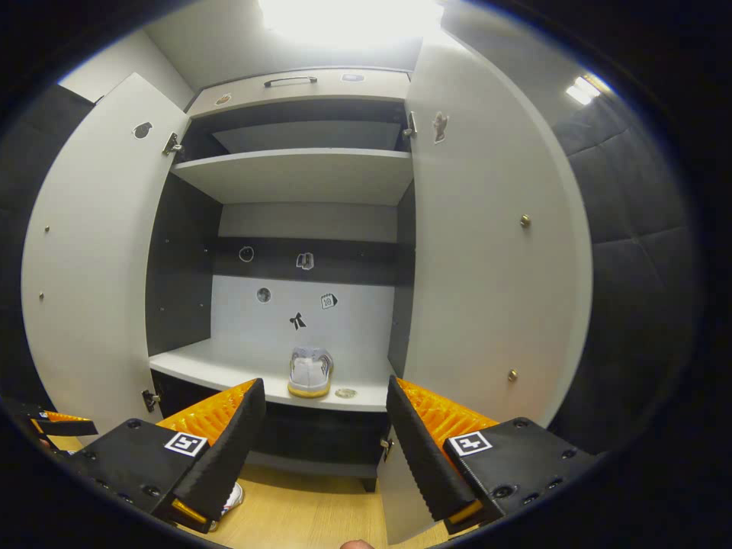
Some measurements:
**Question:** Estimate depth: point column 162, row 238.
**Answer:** 34.3 cm

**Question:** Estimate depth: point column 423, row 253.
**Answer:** 31.3 cm

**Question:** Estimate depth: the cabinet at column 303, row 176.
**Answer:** 44.1 cm

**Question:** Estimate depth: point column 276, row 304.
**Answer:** 57.9 cm

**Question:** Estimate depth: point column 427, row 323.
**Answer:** 27.8 cm

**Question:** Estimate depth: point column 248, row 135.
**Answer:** 44.6 cm

